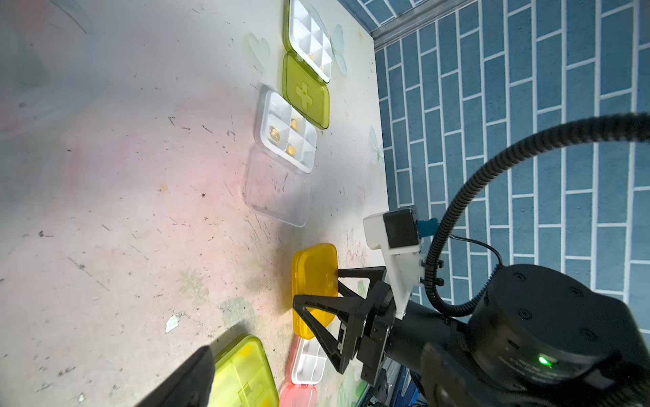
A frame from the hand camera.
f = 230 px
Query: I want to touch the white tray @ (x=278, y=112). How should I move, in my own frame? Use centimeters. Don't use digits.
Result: five centimetres to the left / seven centimetres up / twenty-four centimetres forward
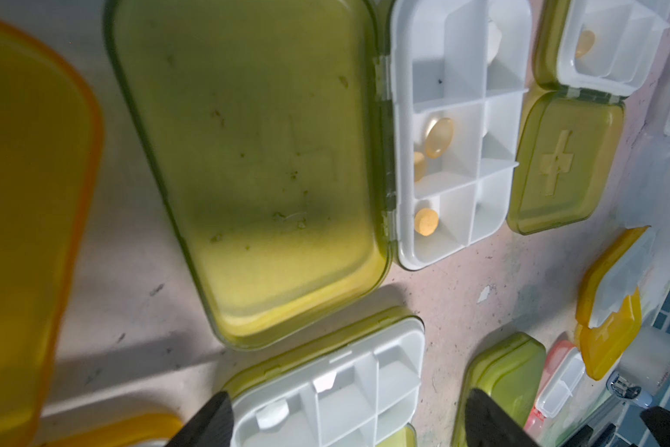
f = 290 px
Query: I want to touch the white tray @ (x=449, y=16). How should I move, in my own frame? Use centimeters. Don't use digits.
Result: three centimetres to the right / ten centimetres up / five centimetres forward
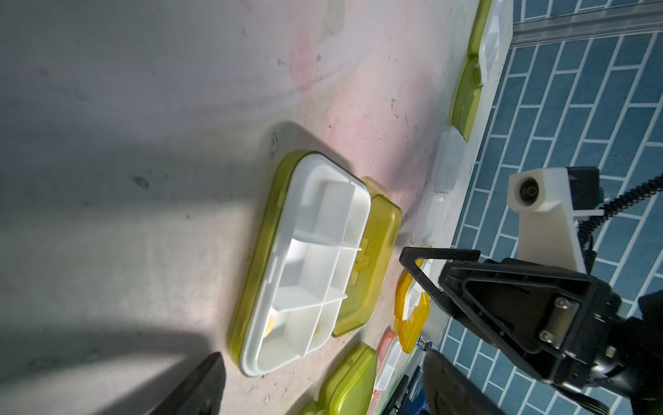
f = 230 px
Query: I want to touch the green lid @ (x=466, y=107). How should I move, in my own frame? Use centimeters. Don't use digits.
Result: eighteen centimetres to the right / eight centimetres up / twenty-six centimetres forward
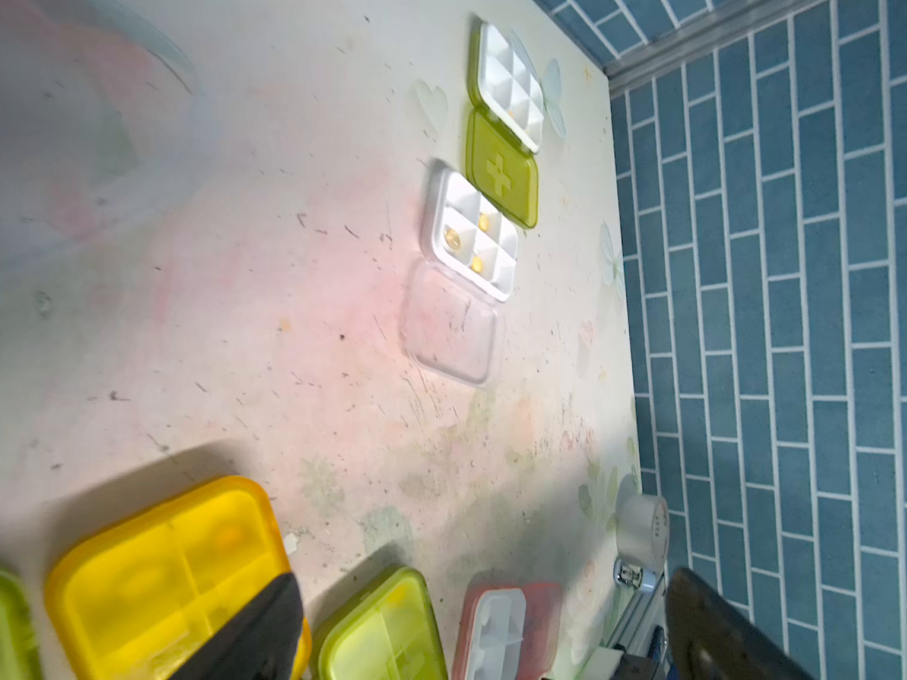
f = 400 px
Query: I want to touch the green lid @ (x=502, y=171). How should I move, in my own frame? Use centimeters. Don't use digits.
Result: two centimetres to the right / six centimetres up / thirty-two centimetres forward
